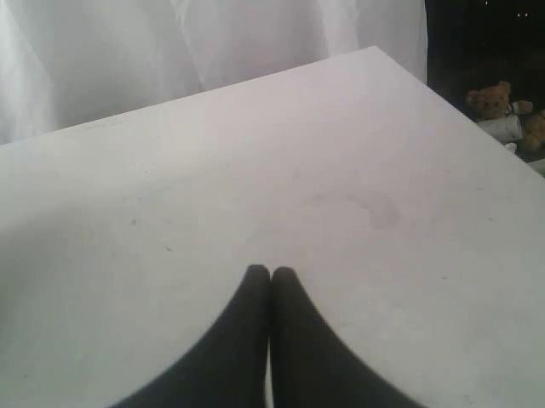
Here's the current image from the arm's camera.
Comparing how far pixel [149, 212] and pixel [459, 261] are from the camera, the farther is pixel [149, 212].
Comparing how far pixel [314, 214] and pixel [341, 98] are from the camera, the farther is pixel [341, 98].
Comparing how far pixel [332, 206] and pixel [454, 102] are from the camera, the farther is pixel [454, 102].
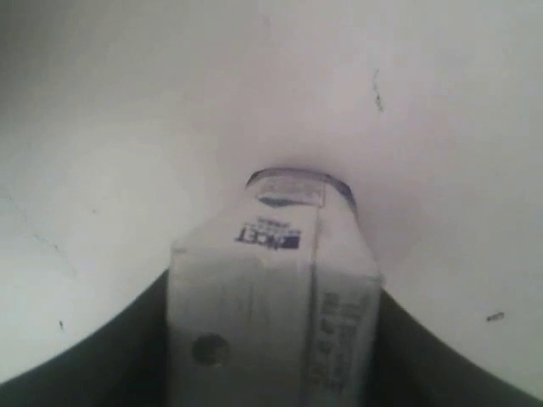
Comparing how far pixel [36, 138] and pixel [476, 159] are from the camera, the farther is pixel [36, 138].
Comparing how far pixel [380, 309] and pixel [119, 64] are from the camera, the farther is pixel [119, 64].
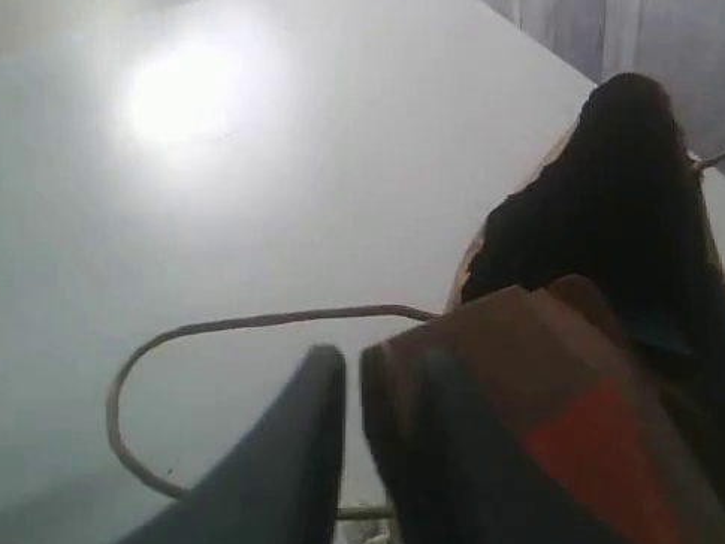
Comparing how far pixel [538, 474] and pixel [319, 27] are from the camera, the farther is pixel [319, 27].
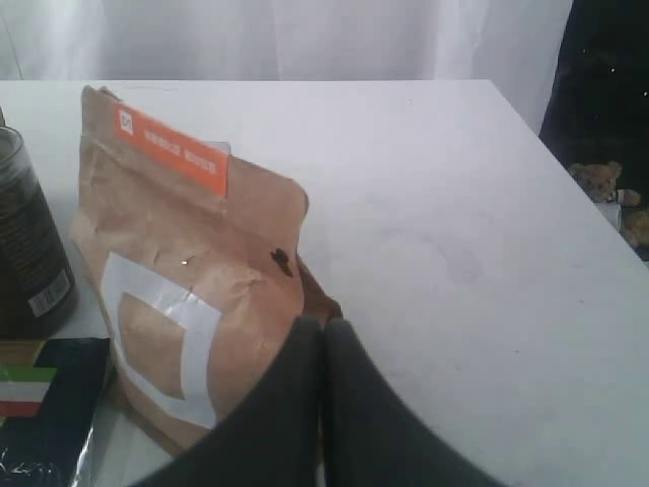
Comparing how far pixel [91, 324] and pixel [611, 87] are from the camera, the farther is pixel [611, 87].
